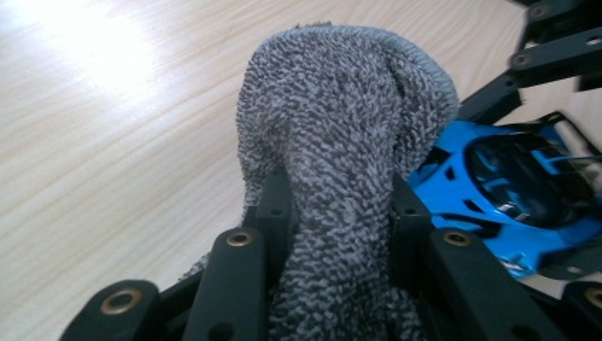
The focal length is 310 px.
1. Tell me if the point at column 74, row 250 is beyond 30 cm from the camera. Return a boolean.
false
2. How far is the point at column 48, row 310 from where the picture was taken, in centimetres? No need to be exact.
About 14 cm.
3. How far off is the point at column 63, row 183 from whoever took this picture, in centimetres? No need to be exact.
Close to 17 cm.
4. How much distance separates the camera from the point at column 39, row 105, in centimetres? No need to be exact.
Close to 19 cm.
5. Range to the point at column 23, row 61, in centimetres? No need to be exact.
I'd estimate 21 cm.
